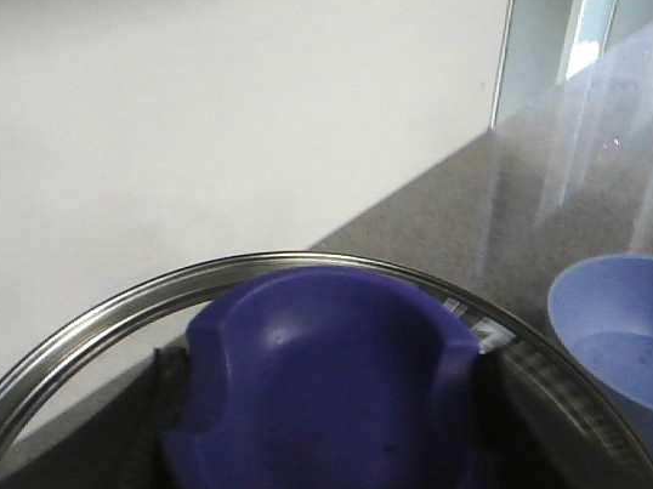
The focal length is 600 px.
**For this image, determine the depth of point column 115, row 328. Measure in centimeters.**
18.1

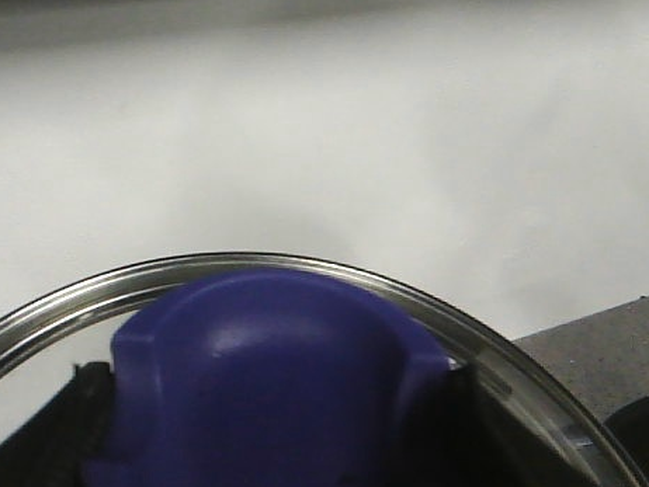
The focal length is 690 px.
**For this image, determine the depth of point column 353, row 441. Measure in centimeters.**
11.1

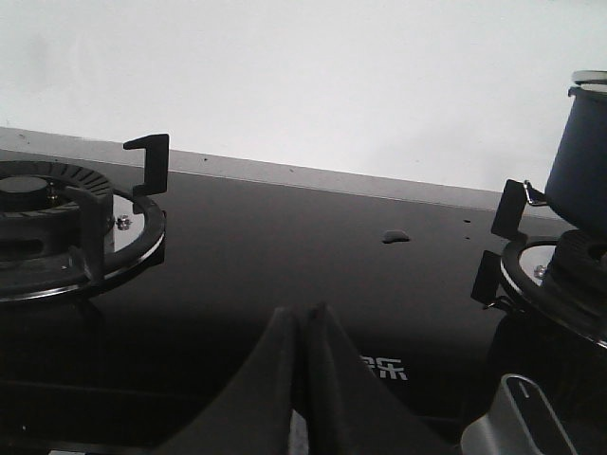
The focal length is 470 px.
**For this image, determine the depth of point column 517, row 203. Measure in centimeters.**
38.7

